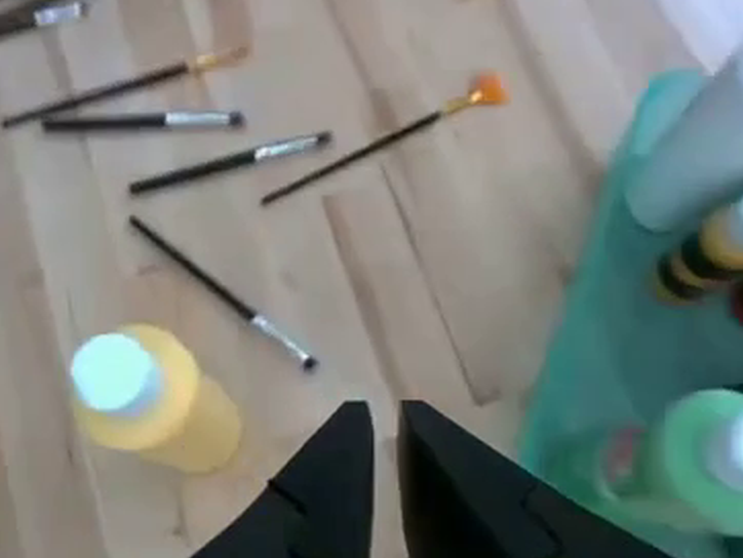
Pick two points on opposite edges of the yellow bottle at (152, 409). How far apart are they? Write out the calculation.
True span: about 4.5 cm
Endpoints: (139, 455), (174, 339)
Span in the image = sqrt((174 - 139)^2 + (455 - 339)^2) = 121 px
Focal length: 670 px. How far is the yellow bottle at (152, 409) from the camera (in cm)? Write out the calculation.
Distance = focal length * true span / span in the image = 670 * 4.5 / 121 = 24.9 cm
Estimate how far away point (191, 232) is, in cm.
41.4
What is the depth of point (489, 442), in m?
0.378
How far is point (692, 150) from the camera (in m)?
0.338
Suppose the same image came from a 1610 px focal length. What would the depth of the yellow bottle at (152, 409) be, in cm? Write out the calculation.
Distance = focal length * true span / span in the image = 1610 * 4.5 / 121 = 59.9 cm
